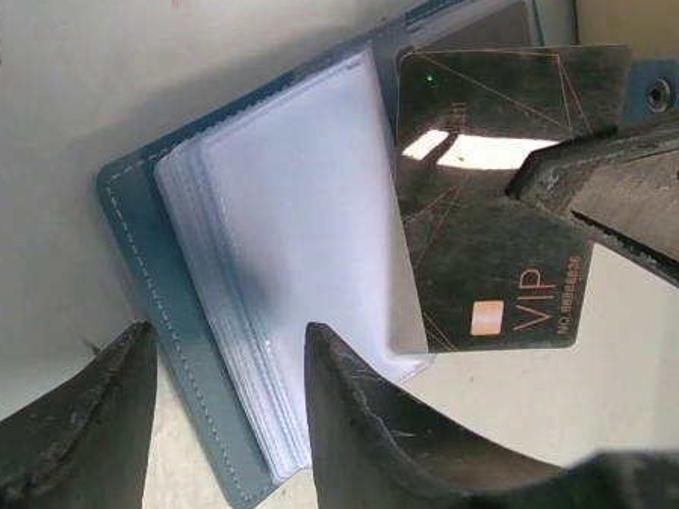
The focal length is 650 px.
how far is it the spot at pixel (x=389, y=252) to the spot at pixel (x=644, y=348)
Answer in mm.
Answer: Approx. 203 mm.
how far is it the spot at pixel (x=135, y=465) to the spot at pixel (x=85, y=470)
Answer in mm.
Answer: Approx. 36 mm.
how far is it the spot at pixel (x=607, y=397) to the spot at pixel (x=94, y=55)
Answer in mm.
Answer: Approx. 270 mm.
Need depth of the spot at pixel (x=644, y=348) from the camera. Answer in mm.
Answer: Approx. 329 mm.
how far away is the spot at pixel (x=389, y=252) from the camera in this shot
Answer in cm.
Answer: Approx. 17.8 cm.
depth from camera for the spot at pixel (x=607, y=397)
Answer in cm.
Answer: Approx. 31.1 cm.
